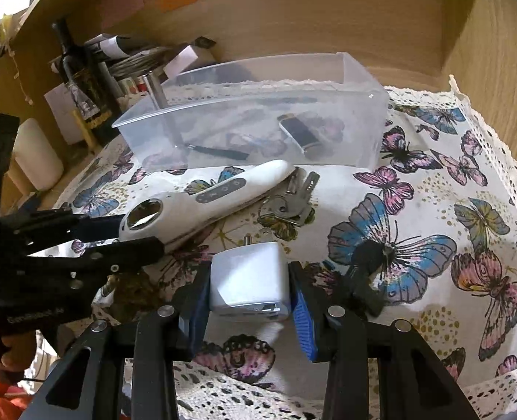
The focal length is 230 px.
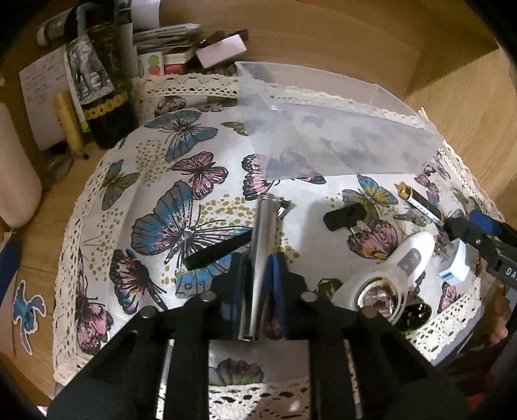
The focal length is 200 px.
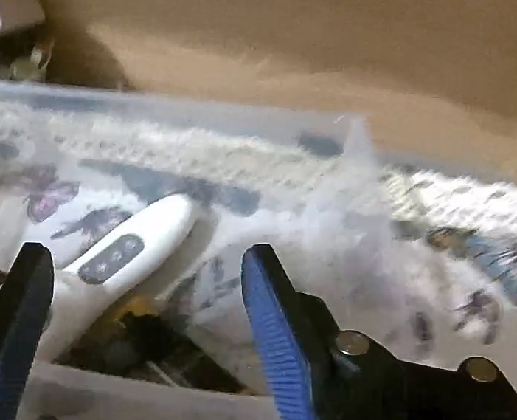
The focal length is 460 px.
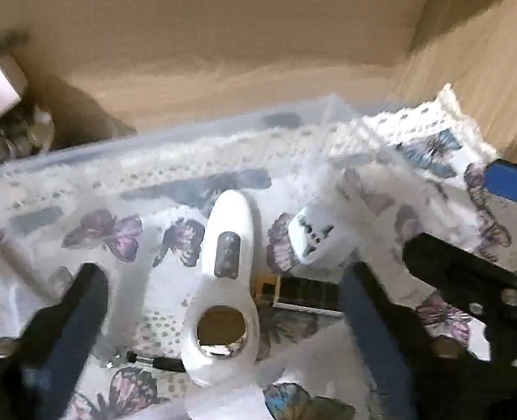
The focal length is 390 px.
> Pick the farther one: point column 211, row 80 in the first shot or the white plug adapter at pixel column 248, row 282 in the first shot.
point column 211, row 80 in the first shot
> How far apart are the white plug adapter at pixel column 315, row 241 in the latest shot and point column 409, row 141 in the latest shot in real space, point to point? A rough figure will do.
209 mm
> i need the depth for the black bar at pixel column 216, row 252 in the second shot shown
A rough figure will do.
124 mm
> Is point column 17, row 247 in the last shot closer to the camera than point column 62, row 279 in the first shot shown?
no
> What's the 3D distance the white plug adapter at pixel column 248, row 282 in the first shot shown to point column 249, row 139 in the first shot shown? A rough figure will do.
134 mm
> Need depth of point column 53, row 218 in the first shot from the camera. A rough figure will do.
127 mm
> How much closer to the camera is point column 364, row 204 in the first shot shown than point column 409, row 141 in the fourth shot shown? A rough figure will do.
229 mm
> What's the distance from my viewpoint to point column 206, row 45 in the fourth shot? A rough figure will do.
330 mm
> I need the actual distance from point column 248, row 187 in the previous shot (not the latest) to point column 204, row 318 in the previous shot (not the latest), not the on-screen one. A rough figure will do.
100 mm
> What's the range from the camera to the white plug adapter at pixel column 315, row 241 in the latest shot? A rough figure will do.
251 mm
